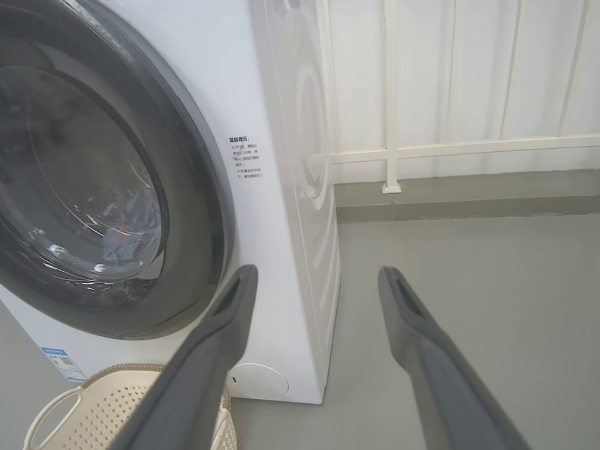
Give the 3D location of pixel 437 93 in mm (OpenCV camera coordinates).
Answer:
(521, -501, 1186)

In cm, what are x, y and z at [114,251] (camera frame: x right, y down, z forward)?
(-31.1, 4.5, 51.6)

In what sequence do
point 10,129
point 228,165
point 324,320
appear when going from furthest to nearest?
point 324,320 → point 10,129 → point 228,165

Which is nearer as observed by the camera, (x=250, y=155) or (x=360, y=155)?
(x=250, y=155)

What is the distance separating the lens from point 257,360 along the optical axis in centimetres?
52.6

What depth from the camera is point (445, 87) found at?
46.11 inches

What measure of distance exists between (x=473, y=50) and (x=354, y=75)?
424 millimetres

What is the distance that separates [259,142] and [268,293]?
216mm

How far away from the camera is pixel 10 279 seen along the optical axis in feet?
1.633

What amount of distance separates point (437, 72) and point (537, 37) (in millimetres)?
331

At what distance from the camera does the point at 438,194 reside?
4.064 feet

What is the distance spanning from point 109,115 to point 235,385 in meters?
0.497

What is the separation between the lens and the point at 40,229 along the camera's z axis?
1.696 ft

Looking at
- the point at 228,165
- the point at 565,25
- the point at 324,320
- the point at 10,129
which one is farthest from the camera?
the point at 565,25

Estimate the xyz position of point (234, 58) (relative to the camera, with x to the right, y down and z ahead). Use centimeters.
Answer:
(-6.5, -16.6, 32.0)

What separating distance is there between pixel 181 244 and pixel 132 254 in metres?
0.150

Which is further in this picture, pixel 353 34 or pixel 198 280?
pixel 353 34

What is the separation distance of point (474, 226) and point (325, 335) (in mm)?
803

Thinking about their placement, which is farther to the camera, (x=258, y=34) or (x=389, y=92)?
(x=389, y=92)

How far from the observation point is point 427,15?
1.092 m

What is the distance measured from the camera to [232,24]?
0.306 meters

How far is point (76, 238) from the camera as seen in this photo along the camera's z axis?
1.766 ft

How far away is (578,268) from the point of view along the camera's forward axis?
81.9cm
